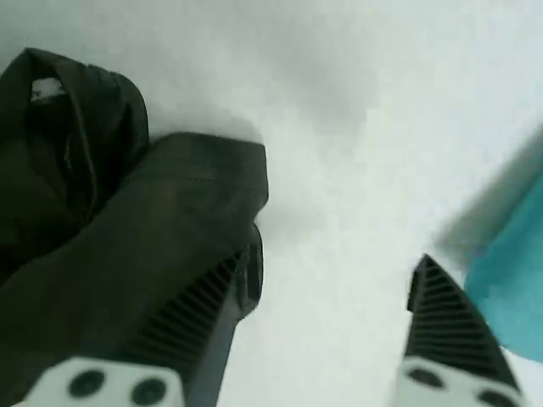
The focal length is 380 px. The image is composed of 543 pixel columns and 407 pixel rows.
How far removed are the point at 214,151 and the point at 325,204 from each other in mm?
51

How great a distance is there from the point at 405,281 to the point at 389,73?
0.094m

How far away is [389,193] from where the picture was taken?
154 millimetres

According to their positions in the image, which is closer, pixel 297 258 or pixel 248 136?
pixel 248 136

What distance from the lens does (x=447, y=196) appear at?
0.502ft

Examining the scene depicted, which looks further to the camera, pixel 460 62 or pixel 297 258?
pixel 297 258

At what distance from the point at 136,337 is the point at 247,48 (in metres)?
0.096

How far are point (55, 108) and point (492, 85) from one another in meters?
0.155

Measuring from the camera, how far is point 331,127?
0.142 metres

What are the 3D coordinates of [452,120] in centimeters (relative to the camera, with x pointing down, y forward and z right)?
(-3.0, 13.8, 6.2)

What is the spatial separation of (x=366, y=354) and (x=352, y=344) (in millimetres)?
10

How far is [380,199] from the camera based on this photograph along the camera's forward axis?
0.156 metres

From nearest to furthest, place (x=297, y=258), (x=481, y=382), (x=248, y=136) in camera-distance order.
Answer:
(x=481, y=382) → (x=248, y=136) → (x=297, y=258)

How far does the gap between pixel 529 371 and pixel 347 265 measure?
119 millimetres

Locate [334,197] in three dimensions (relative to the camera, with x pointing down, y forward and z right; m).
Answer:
(-0.002, 0.157, 0.022)

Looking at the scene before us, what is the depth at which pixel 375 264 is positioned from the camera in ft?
0.565

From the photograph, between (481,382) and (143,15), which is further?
(143,15)

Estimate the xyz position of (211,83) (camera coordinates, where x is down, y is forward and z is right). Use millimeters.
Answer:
(-43, 137, -25)

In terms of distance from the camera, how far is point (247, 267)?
127mm

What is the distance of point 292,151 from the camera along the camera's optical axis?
14.8 centimetres

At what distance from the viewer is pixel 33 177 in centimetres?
14.2

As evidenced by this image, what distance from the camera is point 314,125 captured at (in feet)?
0.468

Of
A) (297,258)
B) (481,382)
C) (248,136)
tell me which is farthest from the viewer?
(297,258)
